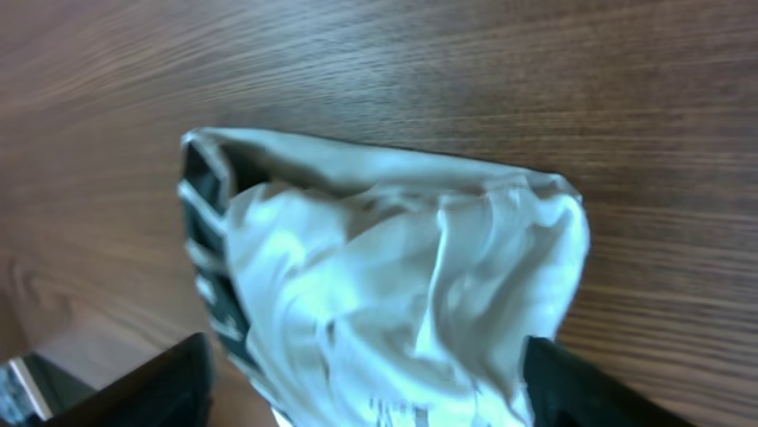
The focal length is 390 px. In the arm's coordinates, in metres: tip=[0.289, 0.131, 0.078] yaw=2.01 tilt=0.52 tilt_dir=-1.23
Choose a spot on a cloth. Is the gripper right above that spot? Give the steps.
Cloth: at (387, 259)
Spot straight below the gripper: (430, 285)
Offset right in the picture ≈ -0.014 m
Offset up in the picture ≈ 0.007 m
Picture right, in the arm's axes = (cos(yaw), sin(yaw)) = (cos(2.01), sin(2.01)) = (-0.425, 0.905)
Picture up, in the arm's axes = (-sin(yaw), cos(yaw)) = (-0.905, -0.425)
Move = offset right × picture right + offset up × picture up = -0.014 × (-0.425, 0.905) + 0.007 × (-0.905, -0.425) = (0.000, -0.016) m
Goal = tip + move = (0.289, 0.131) + (0.000, -0.016) = (0.289, 0.115) m
Length of the move = √(0.000² + (-0.016)²) = 0.016 m
Lined up (within 0.02 m)? 0.016 < 0.02, so yes
